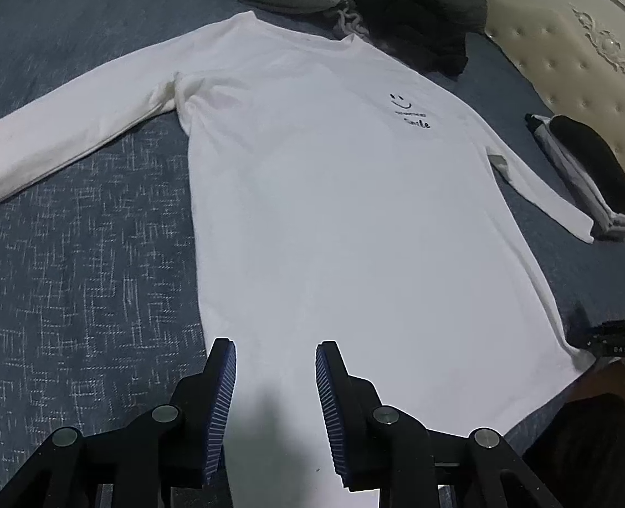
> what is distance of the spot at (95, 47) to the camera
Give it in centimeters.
About 31.8 centimeters
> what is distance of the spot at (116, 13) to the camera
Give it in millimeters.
About 370 millimeters
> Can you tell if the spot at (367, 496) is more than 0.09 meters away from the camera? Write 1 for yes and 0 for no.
1
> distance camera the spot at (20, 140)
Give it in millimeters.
About 207 millimeters
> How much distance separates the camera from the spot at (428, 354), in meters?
About 0.301 meters
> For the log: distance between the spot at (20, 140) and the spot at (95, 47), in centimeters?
About 20.3 centimeters
